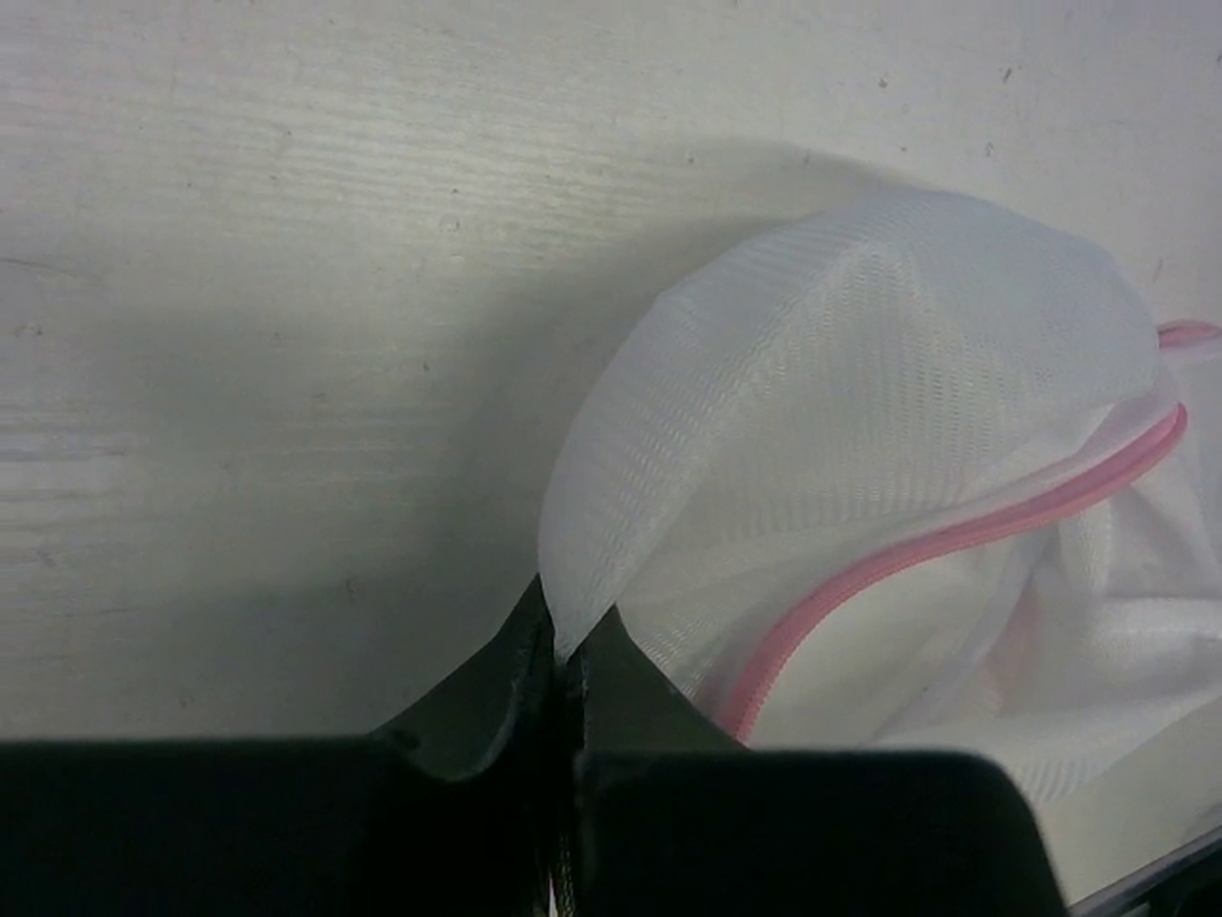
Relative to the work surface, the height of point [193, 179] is 0 millimeters.
